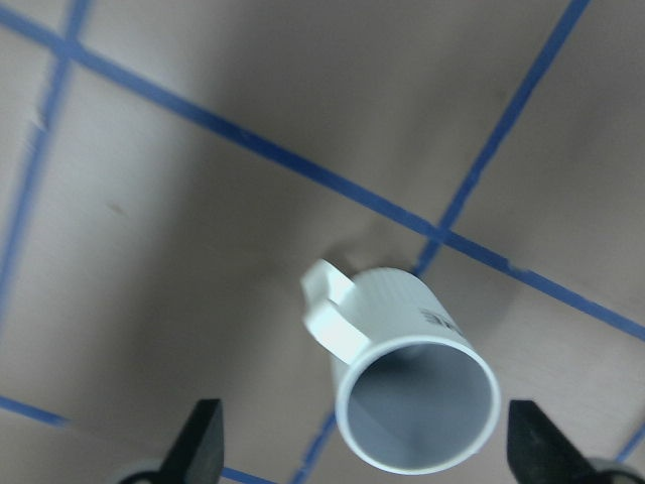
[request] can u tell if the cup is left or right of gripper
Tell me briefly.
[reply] Right for the cup.
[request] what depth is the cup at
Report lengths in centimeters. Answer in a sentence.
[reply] The camera is 30.8 centimeters from the cup.
